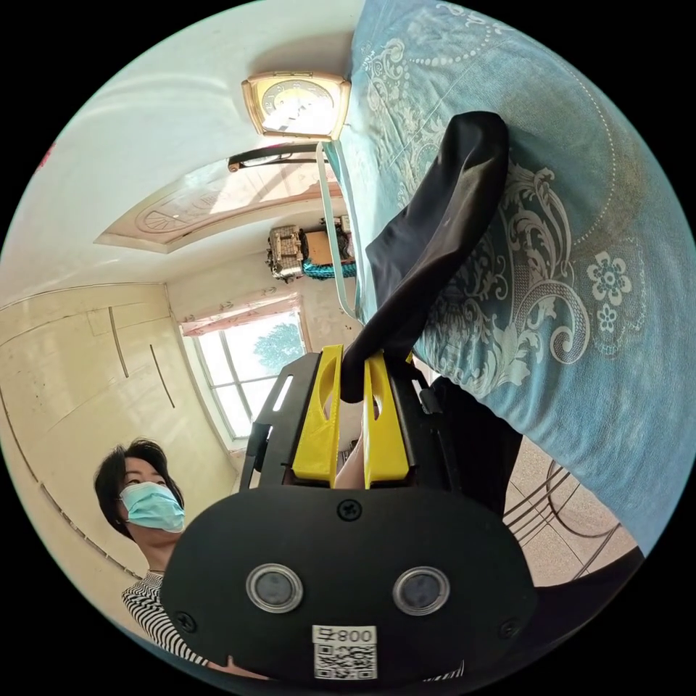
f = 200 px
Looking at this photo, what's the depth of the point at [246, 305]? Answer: About 2.993 m.
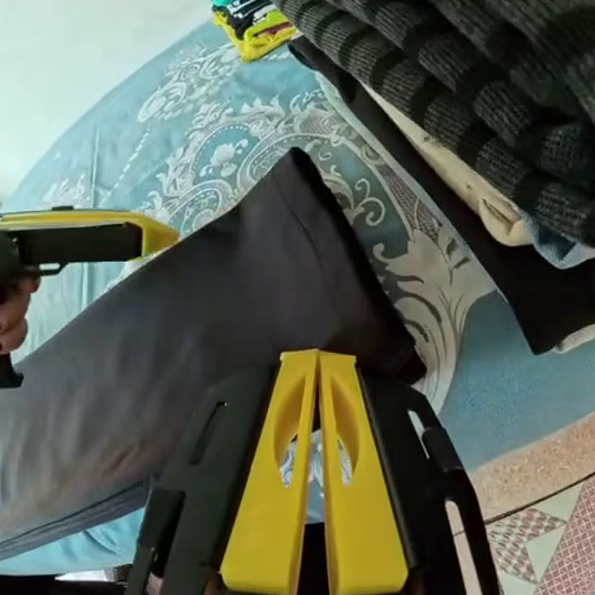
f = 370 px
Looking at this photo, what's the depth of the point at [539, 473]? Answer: About 0.755 m.
